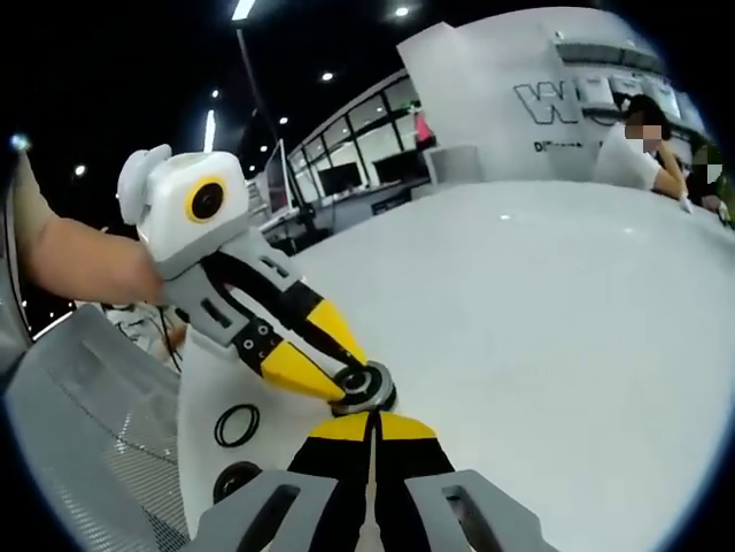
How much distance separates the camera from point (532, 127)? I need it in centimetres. I'd say 146.9 centimetres.
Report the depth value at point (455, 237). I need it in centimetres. The depth is 37.6 centimetres.
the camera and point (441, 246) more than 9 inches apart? yes
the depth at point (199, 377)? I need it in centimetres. It's roughly 23.0 centimetres from the lens.
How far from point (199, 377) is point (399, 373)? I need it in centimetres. Somewhere around 24.2 centimetres.
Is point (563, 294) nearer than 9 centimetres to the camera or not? no
